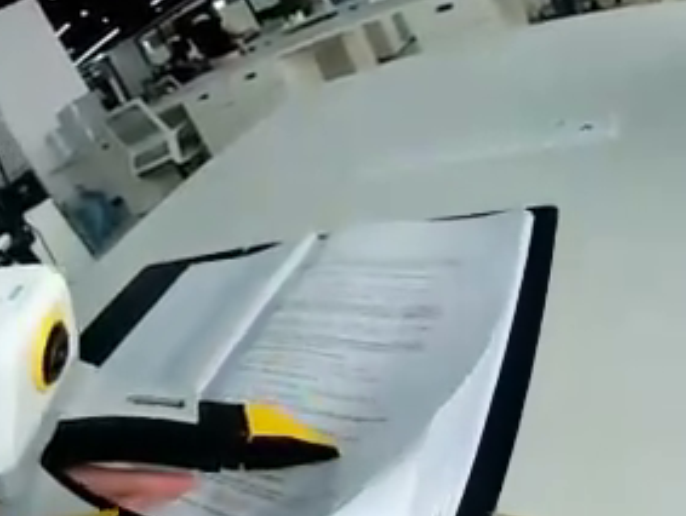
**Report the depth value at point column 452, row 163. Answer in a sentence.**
The z-distance from the camera to point column 452, row 163 is 18.8 in.

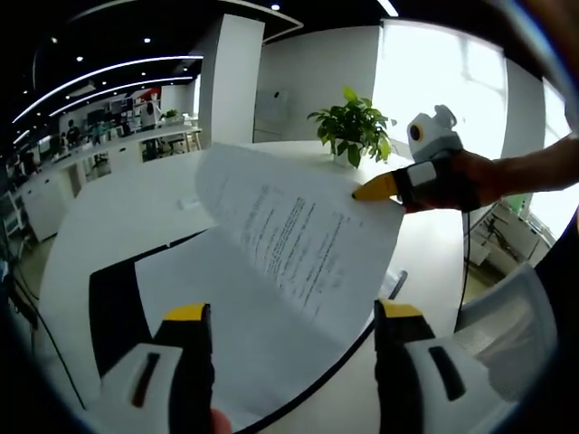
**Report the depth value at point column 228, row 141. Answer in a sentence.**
The z-distance from the camera to point column 228, row 141 is 104.6 in.

